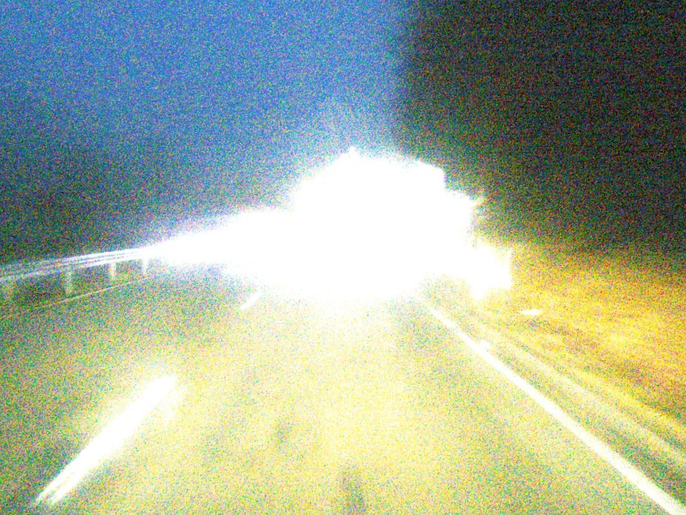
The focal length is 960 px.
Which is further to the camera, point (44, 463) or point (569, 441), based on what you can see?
point (569, 441)

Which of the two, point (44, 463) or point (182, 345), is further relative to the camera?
point (182, 345)

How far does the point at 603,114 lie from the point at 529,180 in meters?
2.81

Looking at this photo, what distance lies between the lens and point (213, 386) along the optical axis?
28.9 ft

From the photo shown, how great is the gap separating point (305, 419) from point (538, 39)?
19.9 m

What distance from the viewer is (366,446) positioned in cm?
662

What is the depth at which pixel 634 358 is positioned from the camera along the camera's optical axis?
1002 centimetres

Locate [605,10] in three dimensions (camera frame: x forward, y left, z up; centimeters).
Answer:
(2144, -594, 533)

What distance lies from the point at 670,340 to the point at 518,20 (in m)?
17.5

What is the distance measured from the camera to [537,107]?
26.0 meters

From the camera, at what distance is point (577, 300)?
46.9 feet

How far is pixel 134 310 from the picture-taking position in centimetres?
1642

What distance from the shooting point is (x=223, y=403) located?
795 cm

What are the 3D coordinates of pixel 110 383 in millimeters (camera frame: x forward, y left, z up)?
(8956, 2160, -1115)

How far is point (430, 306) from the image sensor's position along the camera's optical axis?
1752cm

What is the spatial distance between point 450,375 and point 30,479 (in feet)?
15.9

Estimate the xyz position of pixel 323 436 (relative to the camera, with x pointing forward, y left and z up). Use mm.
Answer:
(6859, 138, -1210)

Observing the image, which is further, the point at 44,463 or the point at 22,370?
the point at 22,370

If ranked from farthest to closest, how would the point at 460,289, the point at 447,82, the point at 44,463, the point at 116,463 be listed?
the point at 447,82 > the point at 460,289 > the point at 116,463 > the point at 44,463

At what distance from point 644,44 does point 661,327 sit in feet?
28.3

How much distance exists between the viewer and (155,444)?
652 centimetres

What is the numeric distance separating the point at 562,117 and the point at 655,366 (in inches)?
558

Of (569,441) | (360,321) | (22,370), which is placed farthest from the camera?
(360,321)
